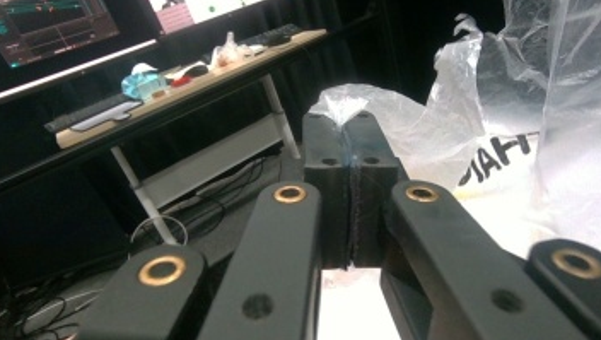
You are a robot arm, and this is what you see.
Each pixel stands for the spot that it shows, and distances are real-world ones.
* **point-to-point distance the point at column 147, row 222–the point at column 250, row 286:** 5.7 feet.
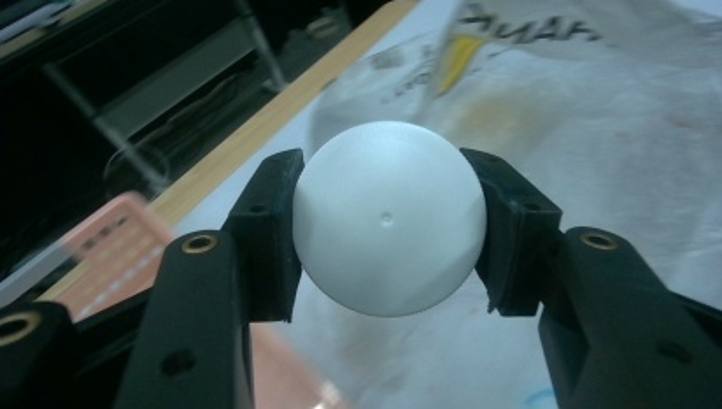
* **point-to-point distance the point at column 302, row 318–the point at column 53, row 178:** 5.4 feet.
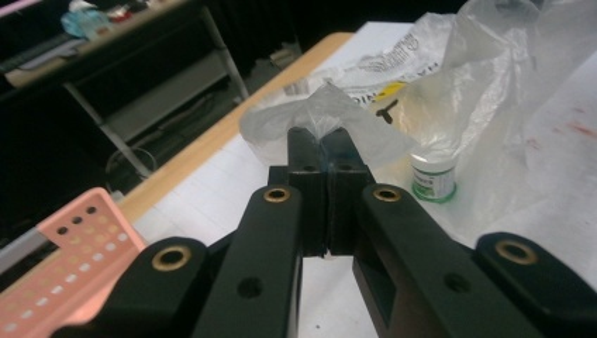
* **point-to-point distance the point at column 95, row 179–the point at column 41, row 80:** 2.9 feet.
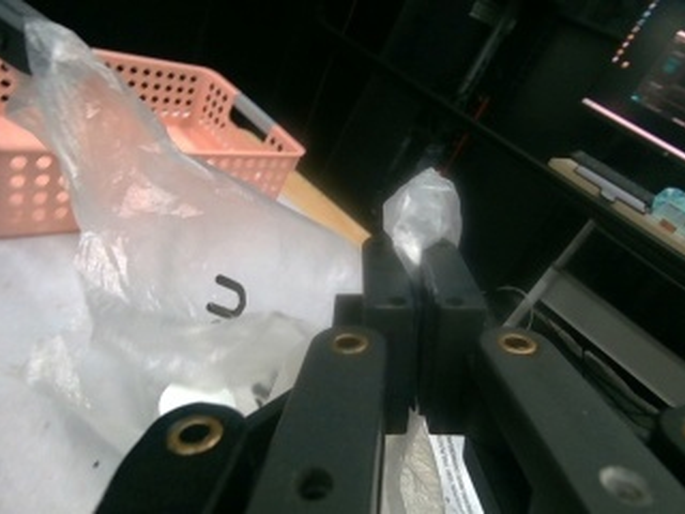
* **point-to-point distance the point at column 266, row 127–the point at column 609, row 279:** 4.5 feet.
